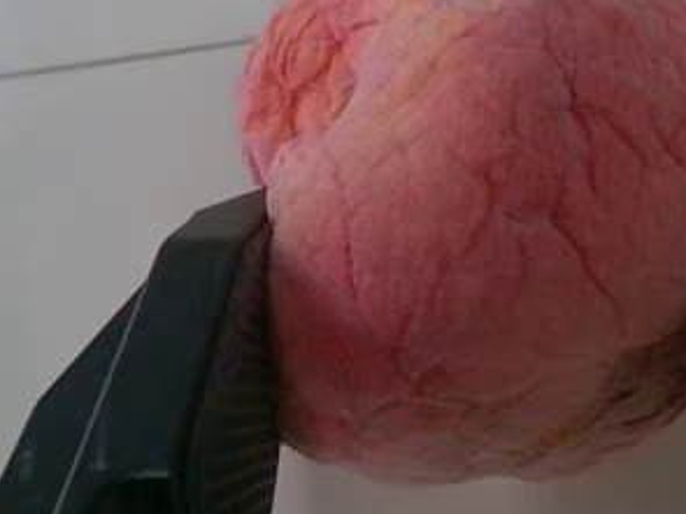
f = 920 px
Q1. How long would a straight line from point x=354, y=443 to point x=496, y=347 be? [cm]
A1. About 1.6 cm, straight-line.

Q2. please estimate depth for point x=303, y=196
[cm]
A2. I'd say 8.0 cm.

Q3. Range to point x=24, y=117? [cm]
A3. 15.8 cm.

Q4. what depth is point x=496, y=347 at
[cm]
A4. About 7.4 cm from the camera.

